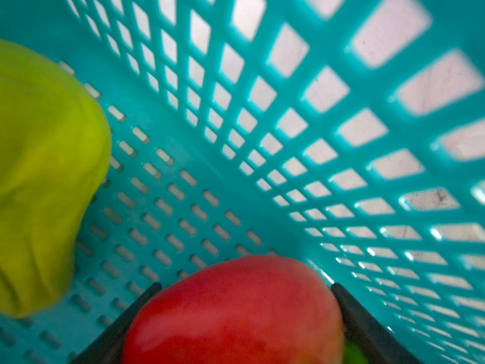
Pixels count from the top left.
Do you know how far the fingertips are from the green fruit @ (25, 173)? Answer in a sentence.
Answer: I estimate 88 mm.
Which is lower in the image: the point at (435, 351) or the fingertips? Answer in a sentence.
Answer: The point at (435, 351) is lower in the image.
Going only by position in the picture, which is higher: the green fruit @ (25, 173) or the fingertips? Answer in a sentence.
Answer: The green fruit @ (25, 173) is higher in the picture.
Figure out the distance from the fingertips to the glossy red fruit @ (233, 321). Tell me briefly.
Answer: Something like 38 mm.
